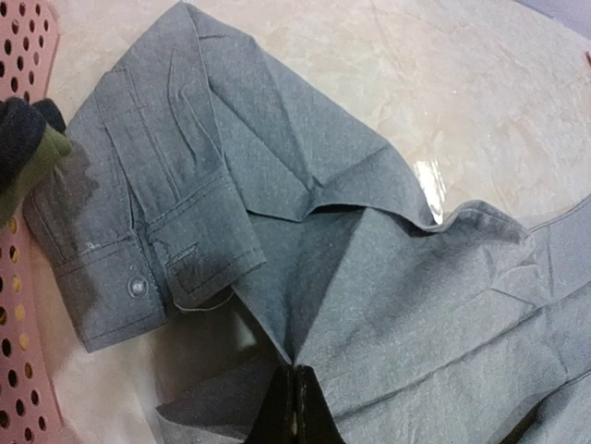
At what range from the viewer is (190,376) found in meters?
0.145

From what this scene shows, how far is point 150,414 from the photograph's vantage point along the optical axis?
0.135 meters

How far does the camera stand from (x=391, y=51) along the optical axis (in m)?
0.210

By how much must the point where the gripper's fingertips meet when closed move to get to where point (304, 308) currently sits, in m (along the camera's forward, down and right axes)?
(0.052, -0.009, 0.005)

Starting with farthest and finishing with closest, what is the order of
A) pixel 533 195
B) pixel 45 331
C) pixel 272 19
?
pixel 533 195
pixel 272 19
pixel 45 331

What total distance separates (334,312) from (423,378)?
0.083 metres

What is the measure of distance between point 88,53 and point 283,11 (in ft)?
0.470

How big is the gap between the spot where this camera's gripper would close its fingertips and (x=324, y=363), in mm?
59

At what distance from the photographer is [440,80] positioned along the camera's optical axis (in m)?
0.215

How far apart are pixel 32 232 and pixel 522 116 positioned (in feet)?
1.284

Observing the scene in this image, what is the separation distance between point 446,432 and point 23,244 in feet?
0.929

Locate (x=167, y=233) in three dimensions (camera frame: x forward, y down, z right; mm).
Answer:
(147, 8, -62)

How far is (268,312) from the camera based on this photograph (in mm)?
146

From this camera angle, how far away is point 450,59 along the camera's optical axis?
0.731 feet

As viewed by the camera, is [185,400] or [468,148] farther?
[468,148]

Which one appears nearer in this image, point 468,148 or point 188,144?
point 188,144

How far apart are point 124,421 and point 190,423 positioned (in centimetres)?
4.1

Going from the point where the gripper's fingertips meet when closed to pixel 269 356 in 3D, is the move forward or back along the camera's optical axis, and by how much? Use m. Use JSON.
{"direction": "forward", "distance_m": 0.059}

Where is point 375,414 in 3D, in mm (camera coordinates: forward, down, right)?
(156, 116, 48)

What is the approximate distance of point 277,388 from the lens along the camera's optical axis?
77 mm

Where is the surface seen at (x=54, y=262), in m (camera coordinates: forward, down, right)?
(0.134, 0.024, -0.129)

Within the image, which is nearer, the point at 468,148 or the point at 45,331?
the point at 45,331

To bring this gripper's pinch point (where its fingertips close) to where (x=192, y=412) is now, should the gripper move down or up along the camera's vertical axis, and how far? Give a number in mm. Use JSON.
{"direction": "down", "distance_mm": 47}

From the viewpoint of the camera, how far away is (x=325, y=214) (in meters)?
0.171

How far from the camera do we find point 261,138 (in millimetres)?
173

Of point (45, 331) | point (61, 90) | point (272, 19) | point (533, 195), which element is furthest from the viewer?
point (533, 195)

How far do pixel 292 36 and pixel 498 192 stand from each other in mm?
191
